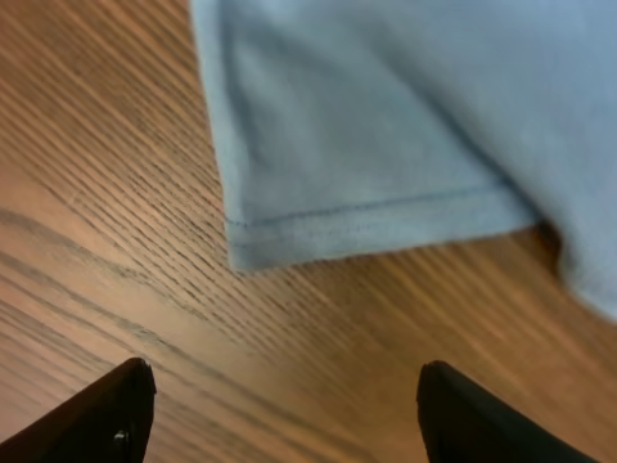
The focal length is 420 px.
### Can you tell me whether the spot at pixel x=48, y=296 or the spot at pixel x=134, y=405 is closer to the camera?
spot at pixel x=134, y=405

### Can you tell me whether the spot at pixel x=521, y=184 or the spot at pixel x=179, y=318 is closer to the camera?
spot at pixel x=521, y=184

### Can you tell me whether the spot at pixel x=536, y=390 or the spot at pixel x=420, y=55 is closer to the camera?
spot at pixel x=420, y=55

### Let me know the depth of the spot at pixel x=9, y=408. Measure in cm. No need to be exact. Leave out the unit.
16

